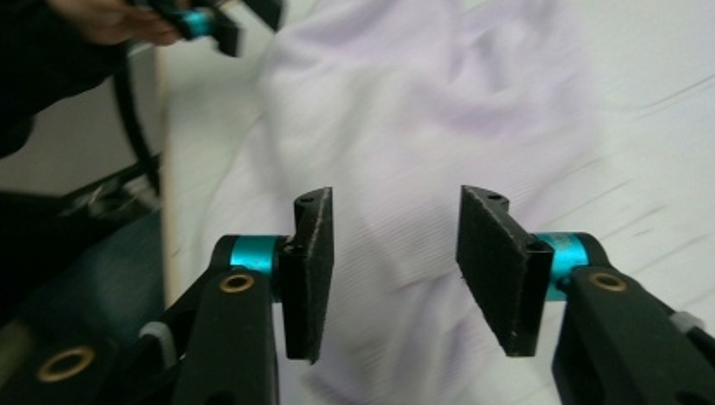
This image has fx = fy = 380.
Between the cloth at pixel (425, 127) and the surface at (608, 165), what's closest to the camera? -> surface at (608, 165)
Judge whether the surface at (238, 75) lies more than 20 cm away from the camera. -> Yep.
